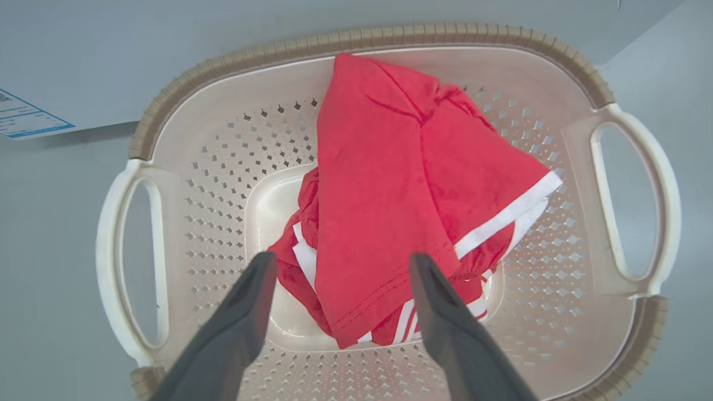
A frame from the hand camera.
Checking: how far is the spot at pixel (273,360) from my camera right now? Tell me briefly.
The camera is 22.8 cm from the spot at pixel (273,360).

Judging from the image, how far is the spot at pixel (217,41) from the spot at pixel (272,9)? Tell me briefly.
Best guess: 4.1 cm.

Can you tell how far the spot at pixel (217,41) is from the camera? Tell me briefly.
The spot at pixel (217,41) sits about 20.7 cm away.

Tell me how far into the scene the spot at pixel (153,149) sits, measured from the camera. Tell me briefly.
Around 18.2 cm.

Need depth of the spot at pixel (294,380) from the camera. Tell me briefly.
20.1 cm or so.

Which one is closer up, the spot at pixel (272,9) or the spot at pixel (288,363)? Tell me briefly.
It looks like the spot at pixel (272,9) is nearer.

